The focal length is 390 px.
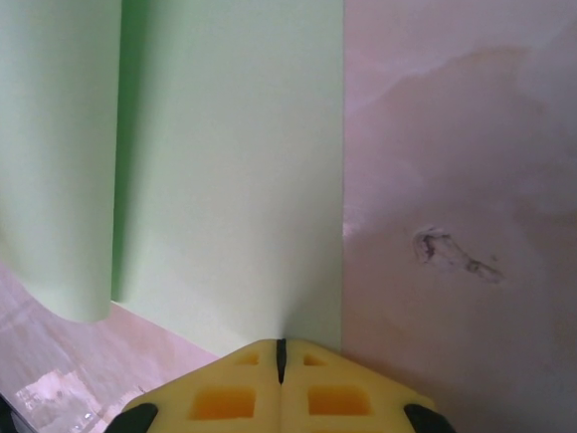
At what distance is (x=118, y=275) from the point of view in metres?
0.130

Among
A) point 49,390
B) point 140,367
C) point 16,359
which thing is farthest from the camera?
point 16,359

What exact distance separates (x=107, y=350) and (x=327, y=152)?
0.441 feet

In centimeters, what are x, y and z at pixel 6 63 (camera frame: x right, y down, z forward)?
(-5.3, -2.9, 7.2)

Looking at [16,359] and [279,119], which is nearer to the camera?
[279,119]

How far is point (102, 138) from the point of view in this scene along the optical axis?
3.52 inches

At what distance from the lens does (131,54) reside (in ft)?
0.292

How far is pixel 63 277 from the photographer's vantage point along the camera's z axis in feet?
0.365

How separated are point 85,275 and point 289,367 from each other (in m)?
0.072

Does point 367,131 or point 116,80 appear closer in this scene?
point 367,131

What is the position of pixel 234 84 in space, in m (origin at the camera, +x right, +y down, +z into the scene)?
(-0.011, -0.026, 0.078)

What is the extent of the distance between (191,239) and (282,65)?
0.169 ft

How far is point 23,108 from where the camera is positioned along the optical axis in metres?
0.078

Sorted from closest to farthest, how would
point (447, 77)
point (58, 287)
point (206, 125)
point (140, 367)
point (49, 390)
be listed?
point (447, 77), point (206, 125), point (58, 287), point (140, 367), point (49, 390)

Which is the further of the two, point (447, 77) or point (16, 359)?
point (16, 359)

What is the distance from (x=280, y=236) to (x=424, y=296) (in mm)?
31

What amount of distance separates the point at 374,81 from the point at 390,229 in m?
0.025

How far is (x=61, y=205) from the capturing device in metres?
0.095

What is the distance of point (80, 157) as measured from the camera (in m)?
0.089

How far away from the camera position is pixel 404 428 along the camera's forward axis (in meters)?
0.058

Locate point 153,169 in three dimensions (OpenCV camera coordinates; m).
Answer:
(-0.035, -0.012, 0.100)

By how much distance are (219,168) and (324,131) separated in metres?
0.029

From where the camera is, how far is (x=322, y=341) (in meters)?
0.087
